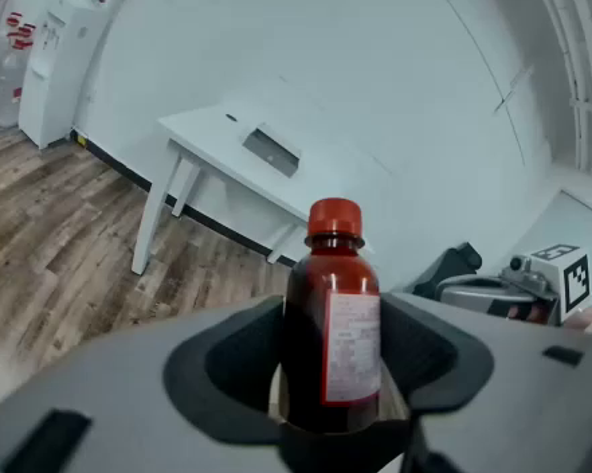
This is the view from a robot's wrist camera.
The distance from the camera to the small bottle at (333, 320) is 9.8 cm.
The z-distance from the camera to the spot at pixel (203, 135) is 55.6 cm.
The estimated depth of the spot at pixel (482, 137) from the camera is 98.3 cm.
The spot at pixel (487, 94) has a depth from the camera of 77.5 cm.
Seen from the camera, the spot at pixel (388, 355) lies at a depth of 9.7 cm.
The camera's distance to the spot at pixel (442, 176) comes out to 119.3 cm.
